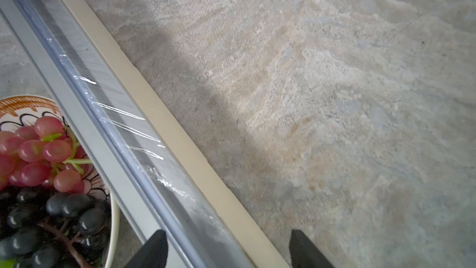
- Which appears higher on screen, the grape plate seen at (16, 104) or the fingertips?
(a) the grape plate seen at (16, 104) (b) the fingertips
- (a)
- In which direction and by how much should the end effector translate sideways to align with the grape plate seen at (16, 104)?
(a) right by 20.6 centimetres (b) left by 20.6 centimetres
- (b)
